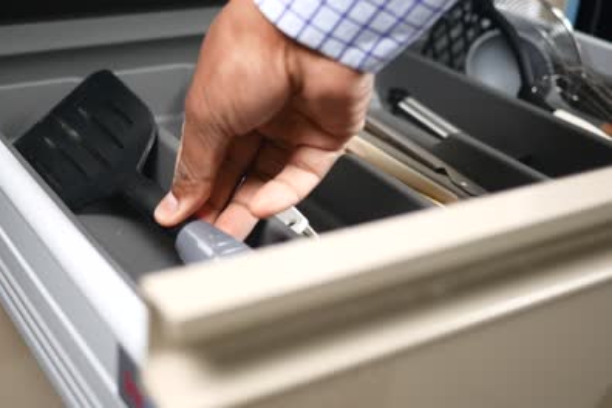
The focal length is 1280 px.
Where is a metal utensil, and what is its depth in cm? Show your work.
Pixel: (425, 155)
Endpoints: (367, 116), (486, 192)
Apparent size = √((486 − 367)² + (192 − 116)²) = 141 px
Real size ≈ 14.3 cm
Depth = focal length × real size ÷ apparent size = 1280 × 14.3 ÷ 141 = 129.8 cm
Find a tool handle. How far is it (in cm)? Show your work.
Pixel: (187, 231)
Endpoints: (127, 187), (229, 255)
Apparent size = √((229 − 127)² + (255 − 187)²) = 123 px
Real size ≈ 10.2 cm
Depth = focal length × real size ÷ apparent size = 1280 × 10.2 ÷ 123 = 106.1 cm
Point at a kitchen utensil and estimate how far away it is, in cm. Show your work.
Pixel: (112, 158)
Endpoints: (53, 108), (220, 257)
Apparent size = √((220 − 53)² + (257 − 108)²) = 224 px
Real size ≈ 21.7 cm
Depth = focal length × real size ÷ apparent size = 1280 × 21.7 ÷ 224 = 124.0 cm
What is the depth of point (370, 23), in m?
1.023
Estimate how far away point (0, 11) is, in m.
1.364
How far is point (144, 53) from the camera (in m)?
1.451
